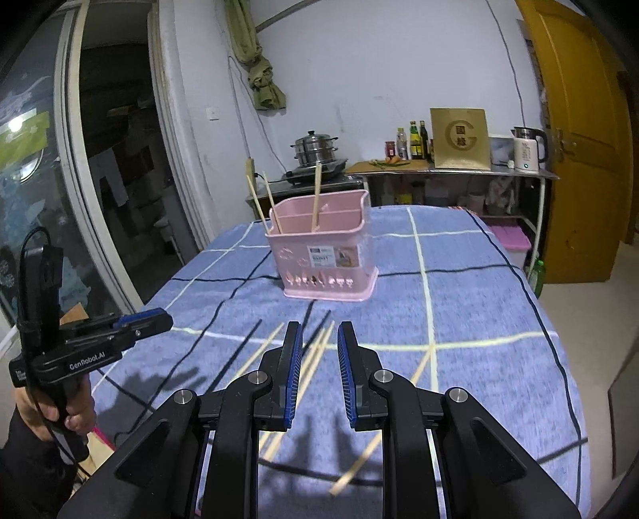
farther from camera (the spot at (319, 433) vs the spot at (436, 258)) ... the spot at (436, 258)
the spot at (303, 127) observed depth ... 1.58 m
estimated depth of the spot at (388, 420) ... 0.06 m
